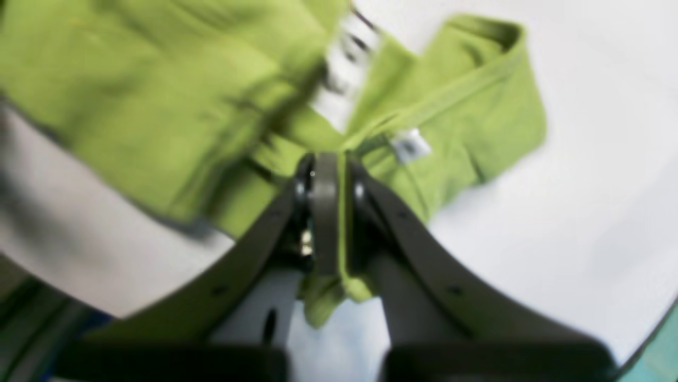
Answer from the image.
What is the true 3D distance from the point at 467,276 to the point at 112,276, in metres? 0.220 m
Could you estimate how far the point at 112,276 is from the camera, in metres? 0.188 m
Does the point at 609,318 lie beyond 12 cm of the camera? Yes
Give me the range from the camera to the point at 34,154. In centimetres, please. 15.8 cm
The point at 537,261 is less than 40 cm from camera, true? Yes
